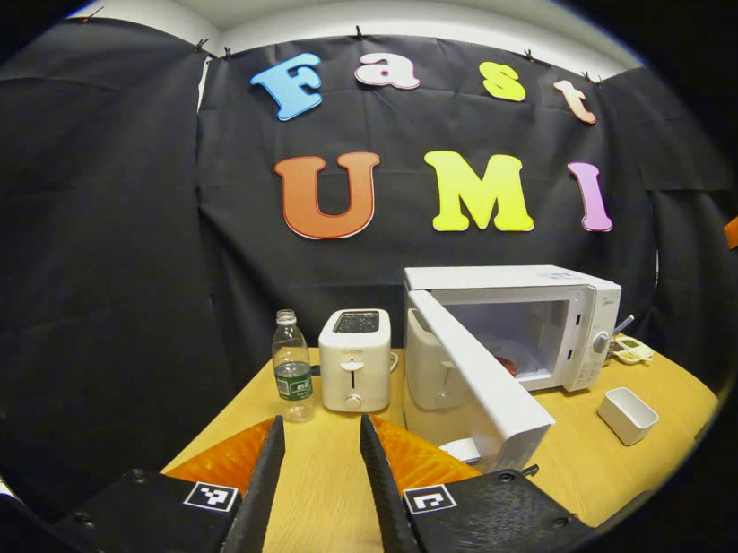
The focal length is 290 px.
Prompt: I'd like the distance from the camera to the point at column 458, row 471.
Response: About 7.8 cm.

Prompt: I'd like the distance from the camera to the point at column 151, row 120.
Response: About 52.0 cm.

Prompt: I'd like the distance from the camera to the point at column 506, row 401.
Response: About 13.0 cm.

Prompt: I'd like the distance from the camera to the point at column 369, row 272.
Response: About 80.0 cm.

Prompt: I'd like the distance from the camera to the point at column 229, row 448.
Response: About 9.1 cm.

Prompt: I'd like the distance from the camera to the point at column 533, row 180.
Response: About 80.0 cm.

